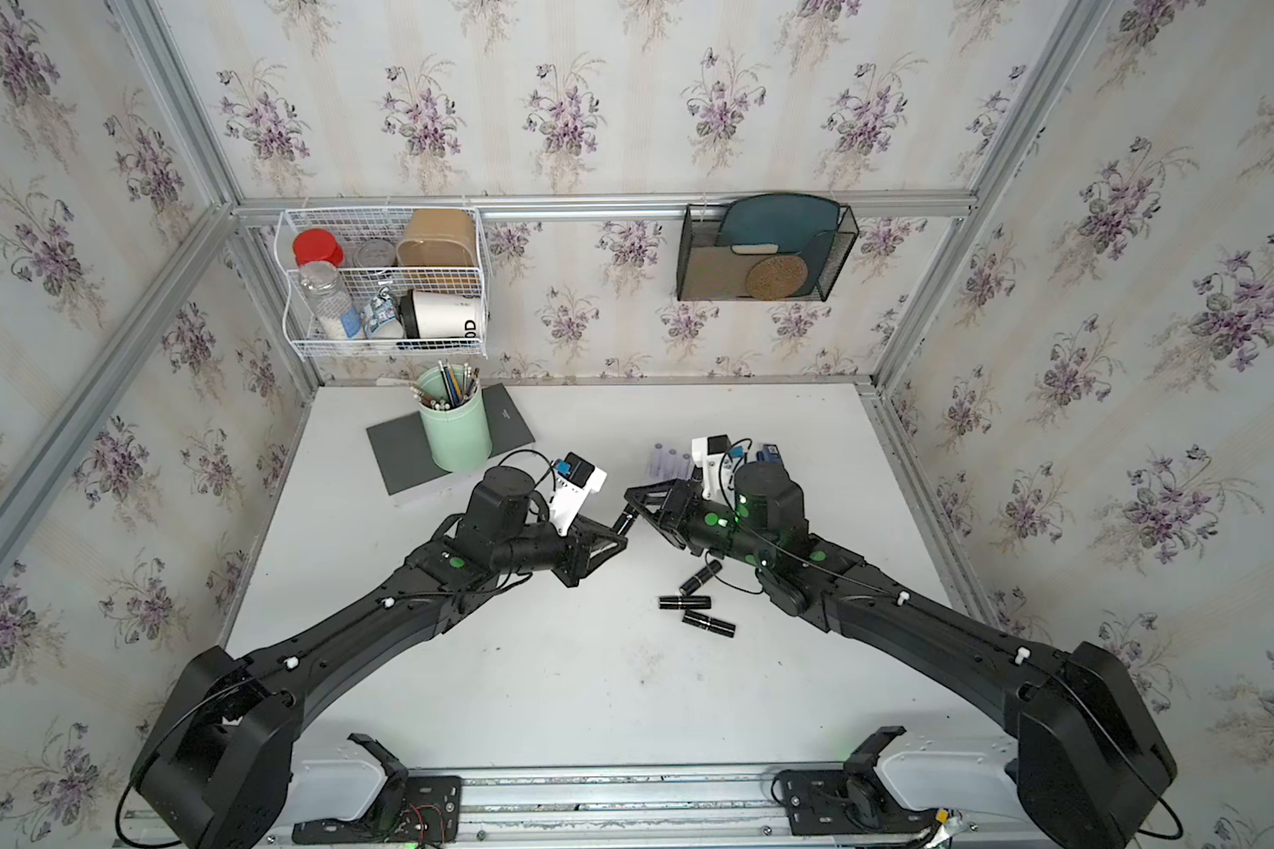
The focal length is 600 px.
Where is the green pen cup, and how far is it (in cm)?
(453, 407), 92.0 cm
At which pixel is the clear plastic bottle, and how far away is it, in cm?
(327, 306), 92.8 cm
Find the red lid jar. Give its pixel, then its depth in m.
(310, 245), 0.926 m
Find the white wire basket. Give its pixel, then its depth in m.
(383, 283), 0.957 m
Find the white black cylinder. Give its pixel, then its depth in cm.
(425, 315), 94.0 cm
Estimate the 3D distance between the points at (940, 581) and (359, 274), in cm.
103.7
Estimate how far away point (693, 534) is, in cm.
70.6
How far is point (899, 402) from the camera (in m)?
1.238
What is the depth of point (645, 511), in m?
0.735
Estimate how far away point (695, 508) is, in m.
0.710
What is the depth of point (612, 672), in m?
0.862
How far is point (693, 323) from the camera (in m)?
1.182
